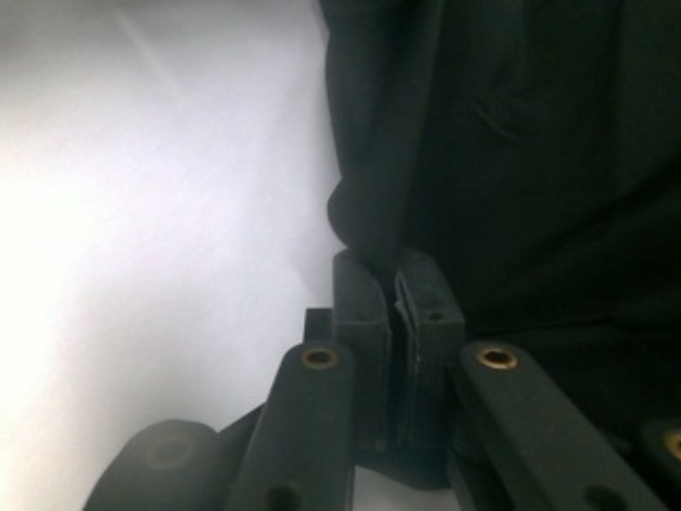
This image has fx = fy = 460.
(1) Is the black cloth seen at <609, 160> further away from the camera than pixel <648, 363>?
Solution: Yes.
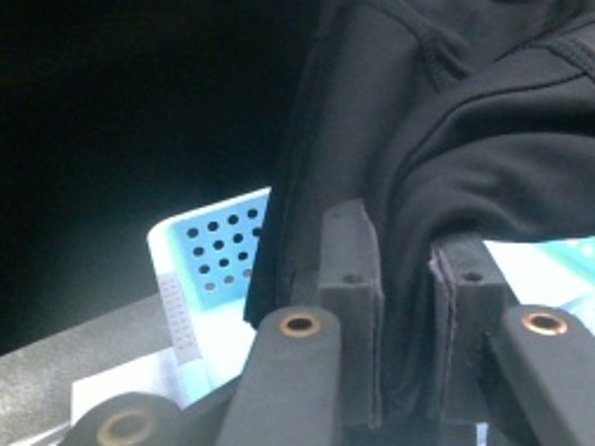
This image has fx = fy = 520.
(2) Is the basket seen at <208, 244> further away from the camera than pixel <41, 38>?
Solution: No.
